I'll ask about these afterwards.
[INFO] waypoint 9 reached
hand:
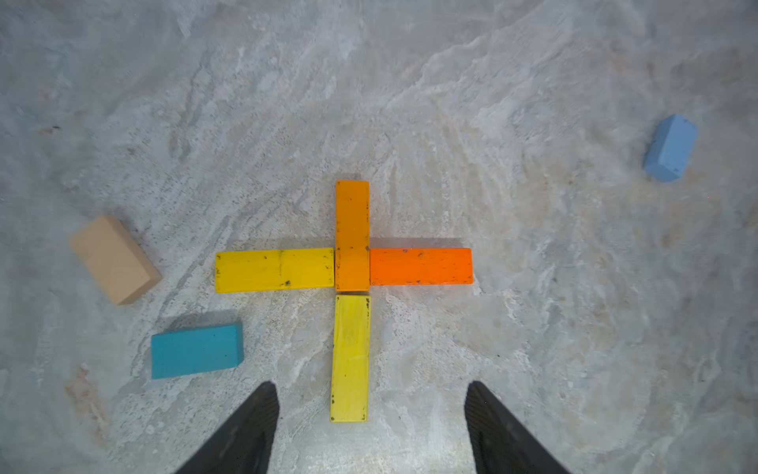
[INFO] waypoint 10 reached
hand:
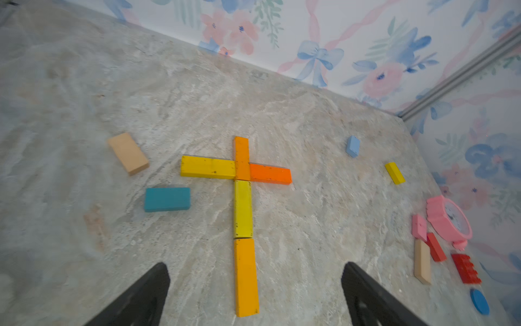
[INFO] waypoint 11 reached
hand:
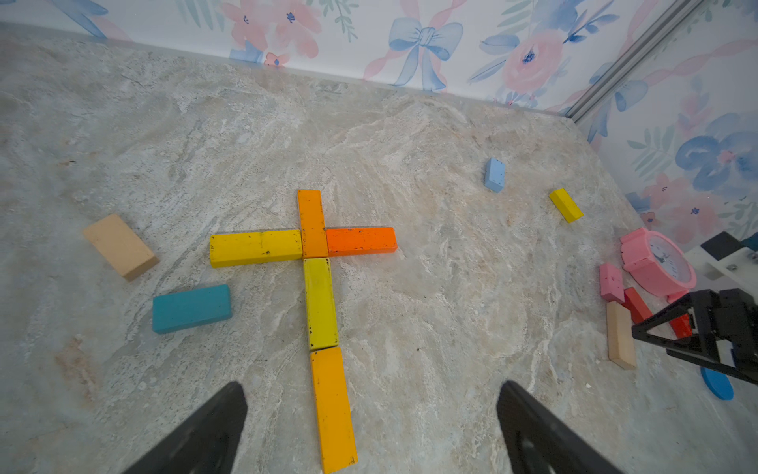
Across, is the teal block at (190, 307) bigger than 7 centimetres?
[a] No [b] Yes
[a]
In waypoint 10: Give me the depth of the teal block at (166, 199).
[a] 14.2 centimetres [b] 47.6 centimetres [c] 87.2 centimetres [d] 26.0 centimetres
[d]
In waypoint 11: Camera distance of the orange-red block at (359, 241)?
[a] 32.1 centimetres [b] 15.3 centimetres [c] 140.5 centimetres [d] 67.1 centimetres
[a]
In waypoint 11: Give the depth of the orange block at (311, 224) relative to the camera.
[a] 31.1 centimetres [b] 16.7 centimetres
[a]
